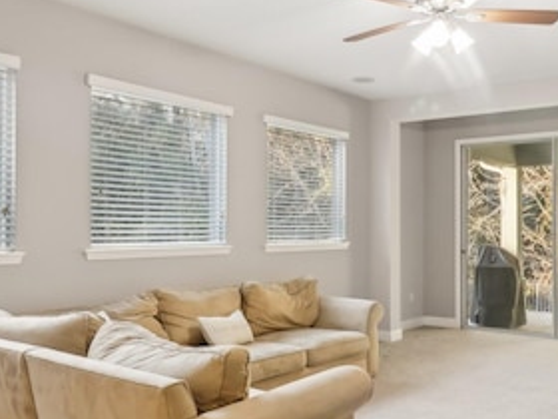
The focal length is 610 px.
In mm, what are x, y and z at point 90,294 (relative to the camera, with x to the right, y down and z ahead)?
(-1224, 570, 4268)

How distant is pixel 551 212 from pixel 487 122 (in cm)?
134

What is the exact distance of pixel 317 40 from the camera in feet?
15.5

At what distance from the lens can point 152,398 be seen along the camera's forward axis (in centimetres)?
207

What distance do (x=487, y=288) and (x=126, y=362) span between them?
568 cm

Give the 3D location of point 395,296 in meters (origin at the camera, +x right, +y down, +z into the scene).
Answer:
(1.33, 0.98, 6.73)

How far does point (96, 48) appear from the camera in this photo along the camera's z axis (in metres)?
4.35

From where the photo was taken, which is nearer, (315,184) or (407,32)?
(407,32)

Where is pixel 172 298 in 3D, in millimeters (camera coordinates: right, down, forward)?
(-706, 614, 4323)

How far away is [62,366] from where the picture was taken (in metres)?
2.44

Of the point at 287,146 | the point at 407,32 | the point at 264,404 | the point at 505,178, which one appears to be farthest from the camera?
the point at 505,178

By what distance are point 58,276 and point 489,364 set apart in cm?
370

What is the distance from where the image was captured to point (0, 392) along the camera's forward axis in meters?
2.82

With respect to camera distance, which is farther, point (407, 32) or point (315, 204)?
point (315, 204)

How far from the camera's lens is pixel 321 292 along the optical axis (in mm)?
6201

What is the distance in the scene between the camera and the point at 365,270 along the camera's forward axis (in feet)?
22.2

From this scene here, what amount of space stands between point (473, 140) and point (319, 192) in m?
2.34

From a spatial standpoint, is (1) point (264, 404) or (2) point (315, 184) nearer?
(1) point (264, 404)

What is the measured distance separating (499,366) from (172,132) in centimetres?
347

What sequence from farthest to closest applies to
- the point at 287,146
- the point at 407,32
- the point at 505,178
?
the point at 505,178
the point at 287,146
the point at 407,32

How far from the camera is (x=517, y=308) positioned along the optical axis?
22.8 ft

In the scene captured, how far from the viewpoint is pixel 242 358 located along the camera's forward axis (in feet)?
7.49

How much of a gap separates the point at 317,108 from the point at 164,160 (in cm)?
196
